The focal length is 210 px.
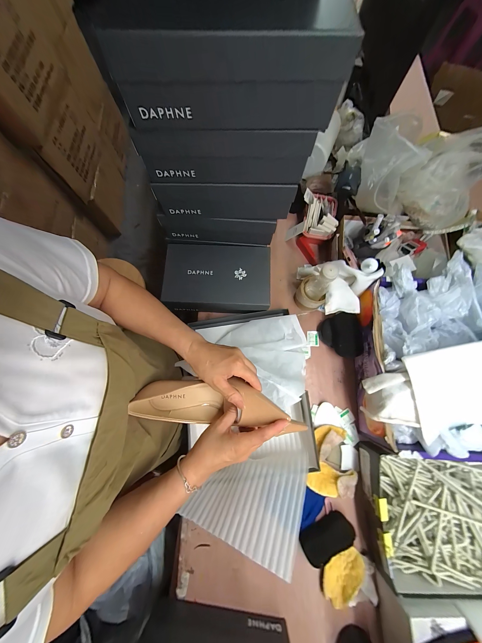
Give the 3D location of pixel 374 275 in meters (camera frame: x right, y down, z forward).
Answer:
(0.332, -0.113, 0.517)

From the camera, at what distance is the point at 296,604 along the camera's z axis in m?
0.488

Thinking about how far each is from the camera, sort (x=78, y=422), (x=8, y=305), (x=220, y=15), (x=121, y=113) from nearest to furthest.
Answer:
(x=8, y=305) → (x=78, y=422) → (x=220, y=15) → (x=121, y=113)

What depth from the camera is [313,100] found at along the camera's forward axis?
0.295 meters

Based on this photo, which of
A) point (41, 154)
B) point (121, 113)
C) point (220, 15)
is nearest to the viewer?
point (220, 15)

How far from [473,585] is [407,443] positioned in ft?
0.951

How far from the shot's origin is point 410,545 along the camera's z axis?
1.555ft

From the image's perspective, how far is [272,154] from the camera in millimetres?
368

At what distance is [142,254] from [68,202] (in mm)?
480

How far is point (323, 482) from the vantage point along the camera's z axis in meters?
0.516

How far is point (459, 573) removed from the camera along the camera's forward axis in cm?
43.4

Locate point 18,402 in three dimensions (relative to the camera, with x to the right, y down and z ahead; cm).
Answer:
(-18.5, 6.7, 17.3)

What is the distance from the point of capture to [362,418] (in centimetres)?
55.7

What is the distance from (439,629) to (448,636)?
1.3 cm

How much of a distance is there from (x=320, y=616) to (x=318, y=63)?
1.022 metres

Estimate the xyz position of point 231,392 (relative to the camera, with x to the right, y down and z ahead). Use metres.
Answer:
(-0.015, 0.112, 0.330)

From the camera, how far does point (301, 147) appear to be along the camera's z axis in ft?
1.170

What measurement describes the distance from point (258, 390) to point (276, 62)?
0.462 metres

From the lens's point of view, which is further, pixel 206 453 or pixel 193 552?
pixel 193 552

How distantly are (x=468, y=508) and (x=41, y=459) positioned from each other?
78.8cm

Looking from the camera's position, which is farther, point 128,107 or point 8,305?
point 128,107

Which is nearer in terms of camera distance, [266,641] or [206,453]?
[206,453]

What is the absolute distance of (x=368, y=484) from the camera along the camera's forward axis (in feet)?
1.668
